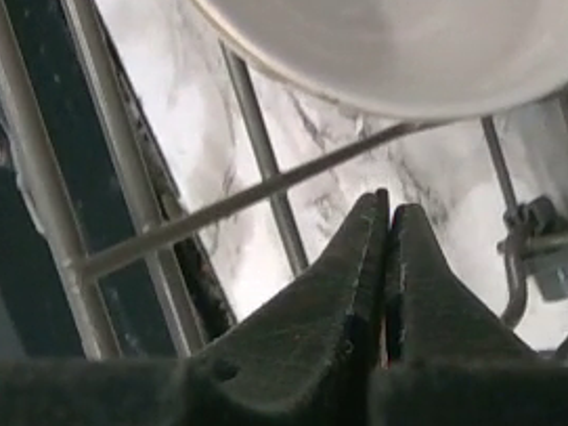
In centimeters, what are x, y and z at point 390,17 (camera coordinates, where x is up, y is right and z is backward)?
(4.5, 2.5, -18.7)

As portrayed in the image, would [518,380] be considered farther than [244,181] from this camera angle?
No

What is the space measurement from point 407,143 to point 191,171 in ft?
0.352

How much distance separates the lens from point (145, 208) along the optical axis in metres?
0.187

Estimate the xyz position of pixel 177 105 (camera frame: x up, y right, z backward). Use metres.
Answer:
(0.046, -0.044, -0.356)

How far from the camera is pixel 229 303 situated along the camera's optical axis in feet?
1.219

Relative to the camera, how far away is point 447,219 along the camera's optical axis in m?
0.294

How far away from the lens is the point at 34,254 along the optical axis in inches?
17.23

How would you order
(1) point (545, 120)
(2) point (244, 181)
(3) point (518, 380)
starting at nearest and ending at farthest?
(3) point (518, 380)
(1) point (545, 120)
(2) point (244, 181)

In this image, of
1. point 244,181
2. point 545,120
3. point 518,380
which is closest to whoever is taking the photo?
point 518,380

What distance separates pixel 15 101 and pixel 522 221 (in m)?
0.148

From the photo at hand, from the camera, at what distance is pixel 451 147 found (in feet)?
0.932

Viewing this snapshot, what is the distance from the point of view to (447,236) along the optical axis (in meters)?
0.296

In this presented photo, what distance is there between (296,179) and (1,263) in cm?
28.5

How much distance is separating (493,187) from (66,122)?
0.212m

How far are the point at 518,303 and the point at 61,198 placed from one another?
14.1cm

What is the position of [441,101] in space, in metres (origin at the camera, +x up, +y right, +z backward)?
(0.021, 0.030, -0.155)

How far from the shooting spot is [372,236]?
4.80 inches

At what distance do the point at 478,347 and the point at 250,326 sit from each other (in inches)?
1.00

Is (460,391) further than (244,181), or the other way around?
(244,181)

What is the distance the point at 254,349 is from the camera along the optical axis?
85 millimetres

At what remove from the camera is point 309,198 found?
328mm
